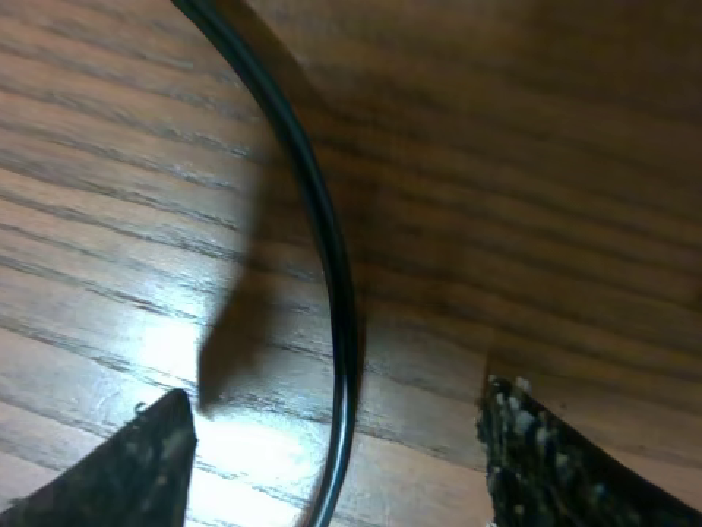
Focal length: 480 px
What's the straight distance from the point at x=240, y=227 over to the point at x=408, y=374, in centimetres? roughly 4.7 cm
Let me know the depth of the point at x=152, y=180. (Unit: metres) Approximately 0.091 m.
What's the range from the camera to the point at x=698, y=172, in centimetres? I'd say 9.1 cm.
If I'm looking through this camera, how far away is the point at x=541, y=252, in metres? Roughly 0.095 m.
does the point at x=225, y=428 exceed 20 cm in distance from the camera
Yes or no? no
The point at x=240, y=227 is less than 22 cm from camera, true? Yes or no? yes
